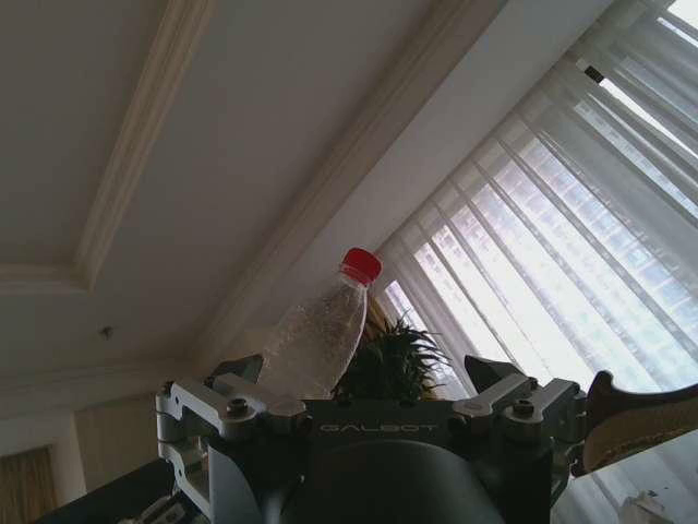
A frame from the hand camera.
Is point column 556, row 15 more than 15 ft from where the picture was taken? Answer yes or no. No.
What's the distance to point column 616, row 39 from the camera position? Answer in a sentence. Relative to the camera, point column 616, row 39 sits at a depth of 7.3 ft.
What's the camera's distance to point column 99, row 258? Answer in a sentence. From where the picture was taken, point column 99, row 258 is about 6.8 ft away.
How far is point column 556, row 15 located from point column 233, row 48? Answer in a sentence. Point column 233, row 48 lies at a distance from point column 556, row 15 of about 4.8 ft.
please estimate depth for point column 677, row 193
Answer in a sentence. Relative to the camera, point column 677, row 193 sits at a depth of 6.6 ft.
Which is the more faraway one, point column 195, row 271 or point column 233, row 48? Answer in a sentence. As for point column 195, row 271 and point column 233, row 48, the farther away is point column 195, row 271.
How far into the scene is point column 39, row 461, counting from the camera? Answer in a sentence. Looking through the camera, point column 39, row 461 is about 10.0 ft away.
